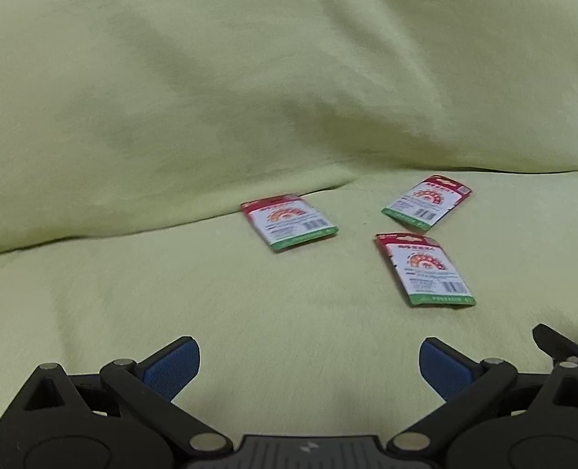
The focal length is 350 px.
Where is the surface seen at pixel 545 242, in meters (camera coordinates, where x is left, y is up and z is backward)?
(-0.327, -0.005, -0.355)

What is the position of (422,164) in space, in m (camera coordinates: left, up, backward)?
(-0.211, 0.115, -0.517)

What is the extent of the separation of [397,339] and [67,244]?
0.448m

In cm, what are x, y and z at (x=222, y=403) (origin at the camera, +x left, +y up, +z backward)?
(5.1, -12.5, -23.4)

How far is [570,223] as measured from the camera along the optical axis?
38.1cm

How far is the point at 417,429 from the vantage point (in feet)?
0.198

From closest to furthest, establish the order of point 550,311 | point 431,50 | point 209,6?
point 550,311 → point 209,6 → point 431,50

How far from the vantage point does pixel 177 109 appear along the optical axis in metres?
0.402

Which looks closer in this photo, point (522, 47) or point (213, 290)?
point (213, 290)

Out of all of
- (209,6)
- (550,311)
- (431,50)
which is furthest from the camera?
(431,50)

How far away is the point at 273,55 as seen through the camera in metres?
0.395

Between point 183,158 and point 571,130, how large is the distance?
66.0 cm

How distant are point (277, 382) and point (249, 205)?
0.253 meters

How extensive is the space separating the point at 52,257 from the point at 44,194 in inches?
3.56

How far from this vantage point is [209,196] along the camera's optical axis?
0.458 metres

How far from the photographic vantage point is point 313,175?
487mm

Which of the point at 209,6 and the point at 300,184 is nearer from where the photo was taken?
the point at 209,6

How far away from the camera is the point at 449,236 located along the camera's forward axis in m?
0.388

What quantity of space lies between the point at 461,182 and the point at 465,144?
6.3 cm

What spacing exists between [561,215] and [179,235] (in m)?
0.542

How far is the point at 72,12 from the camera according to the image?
32.2 centimetres

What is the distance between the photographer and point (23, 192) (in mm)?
391
